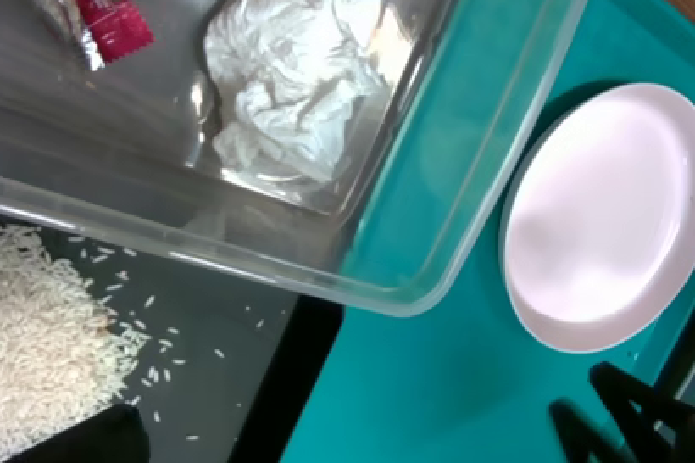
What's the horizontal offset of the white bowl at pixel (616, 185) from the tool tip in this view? I'd say 0.141 meters to the right.
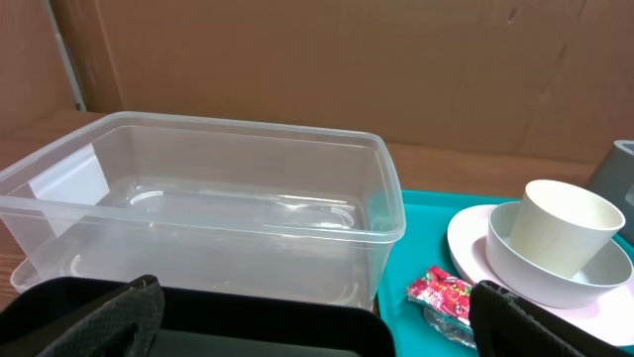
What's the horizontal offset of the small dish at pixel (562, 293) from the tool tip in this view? I'd say 0.212 meters to the right.
